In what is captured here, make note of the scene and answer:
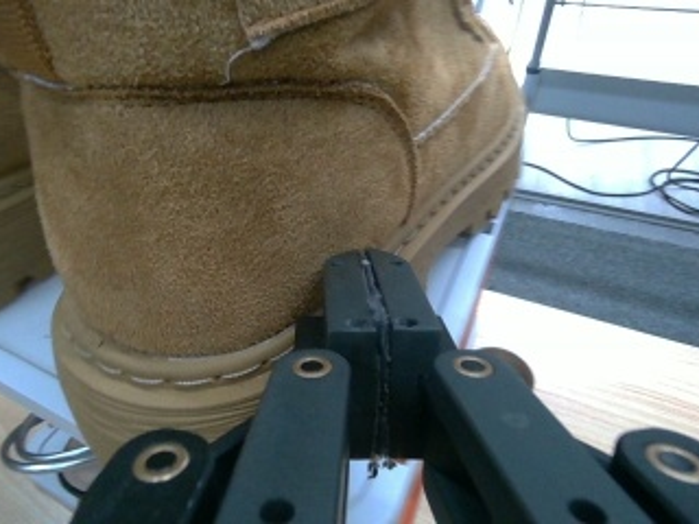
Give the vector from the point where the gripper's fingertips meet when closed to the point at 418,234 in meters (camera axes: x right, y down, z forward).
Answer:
(0.021, -0.016, 0.050)

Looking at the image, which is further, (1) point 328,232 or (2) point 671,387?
(2) point 671,387

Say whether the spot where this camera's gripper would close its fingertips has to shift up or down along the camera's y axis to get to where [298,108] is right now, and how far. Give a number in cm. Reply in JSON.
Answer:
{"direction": "up", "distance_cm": 4.2}

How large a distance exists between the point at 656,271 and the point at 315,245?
5.002ft

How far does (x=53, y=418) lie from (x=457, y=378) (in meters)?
0.13

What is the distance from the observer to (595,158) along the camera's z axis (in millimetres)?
1814

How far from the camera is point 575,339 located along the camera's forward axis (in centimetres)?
38.2

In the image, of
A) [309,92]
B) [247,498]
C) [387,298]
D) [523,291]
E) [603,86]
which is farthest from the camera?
[603,86]

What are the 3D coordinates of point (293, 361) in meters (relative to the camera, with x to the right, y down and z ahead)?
(-0.009, 0.015, 0.072)

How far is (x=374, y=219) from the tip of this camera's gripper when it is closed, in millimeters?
24

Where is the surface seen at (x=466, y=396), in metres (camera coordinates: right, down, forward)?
(0.016, 0.018, 0.066)

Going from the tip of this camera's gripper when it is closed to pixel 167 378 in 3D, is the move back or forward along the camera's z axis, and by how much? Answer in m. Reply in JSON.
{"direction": "back", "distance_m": 0.019}

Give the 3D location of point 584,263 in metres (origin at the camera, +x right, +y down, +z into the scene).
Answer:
(0.666, 0.003, 1.390)

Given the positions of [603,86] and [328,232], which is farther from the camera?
[603,86]

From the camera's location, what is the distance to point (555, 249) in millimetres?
1432

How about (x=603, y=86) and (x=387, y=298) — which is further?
(x=603, y=86)

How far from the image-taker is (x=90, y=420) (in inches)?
3.98

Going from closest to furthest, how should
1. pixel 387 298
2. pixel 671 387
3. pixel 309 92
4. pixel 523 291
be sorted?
pixel 387 298, pixel 309 92, pixel 671 387, pixel 523 291

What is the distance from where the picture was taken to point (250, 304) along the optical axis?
107 mm

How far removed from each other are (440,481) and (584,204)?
1718mm

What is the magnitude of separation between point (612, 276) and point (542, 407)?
1464mm

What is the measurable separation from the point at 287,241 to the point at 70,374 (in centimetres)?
5.7

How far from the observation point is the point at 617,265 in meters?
1.39

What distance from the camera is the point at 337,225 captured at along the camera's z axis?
0.11m

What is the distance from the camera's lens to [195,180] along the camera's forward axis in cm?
10.4

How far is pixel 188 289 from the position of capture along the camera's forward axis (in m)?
0.11

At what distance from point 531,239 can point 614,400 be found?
3.929 ft
